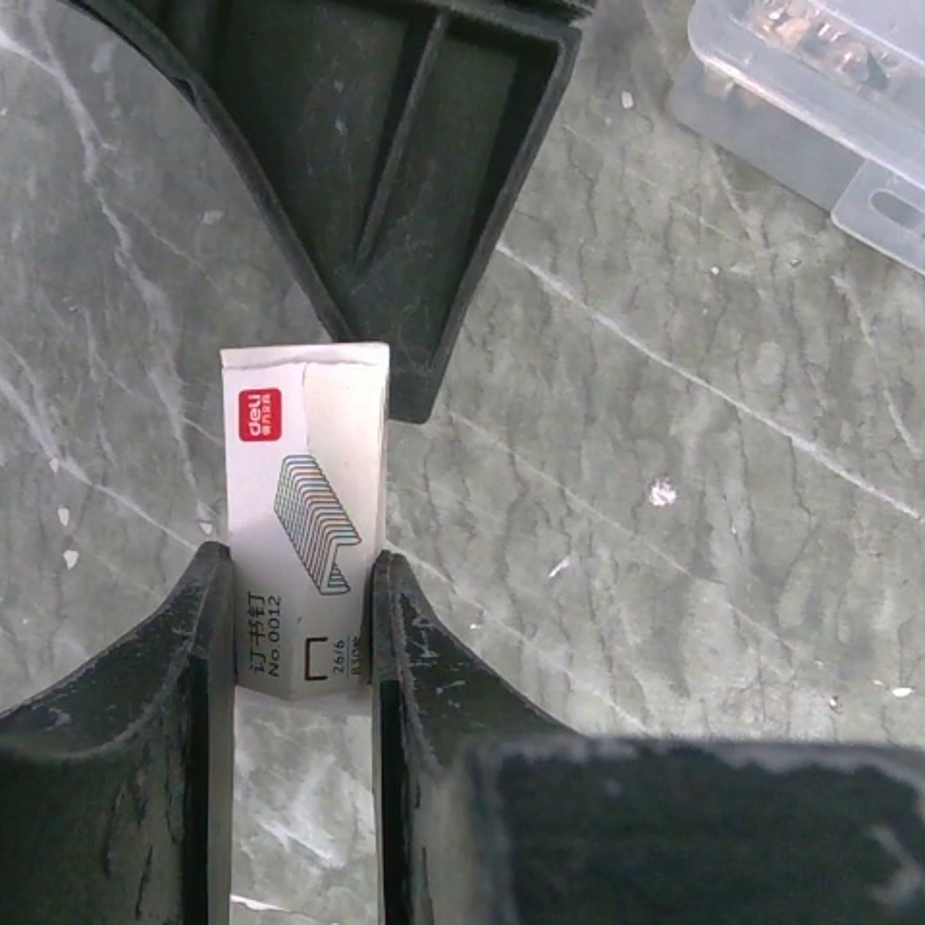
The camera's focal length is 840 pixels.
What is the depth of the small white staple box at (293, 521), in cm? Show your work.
Actual size: about 2.6 cm
Edges: (228, 523), (384, 519)
Apparent size = sqrt((384 - 228)^2 + (523 - 519)^2) = 156 px
Distance = focal length * actual size / apparent size = 840 * 2.6 / 156 = 14.0 cm
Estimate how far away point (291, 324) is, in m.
0.21
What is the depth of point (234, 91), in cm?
14.2
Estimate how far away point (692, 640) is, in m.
0.19
